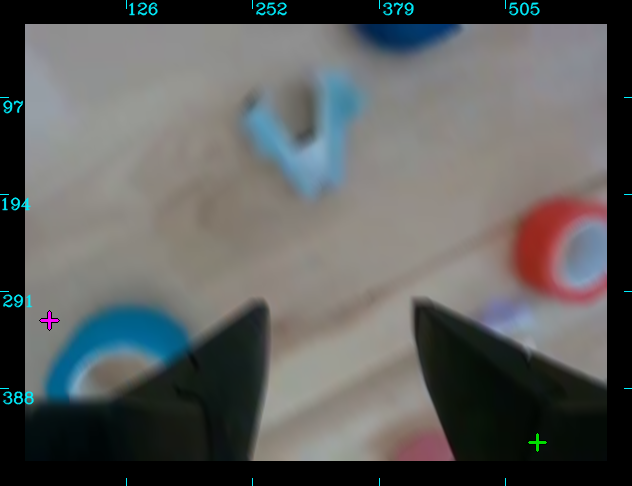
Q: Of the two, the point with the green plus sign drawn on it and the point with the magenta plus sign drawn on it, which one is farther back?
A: point with the magenta plus sign drawn on it
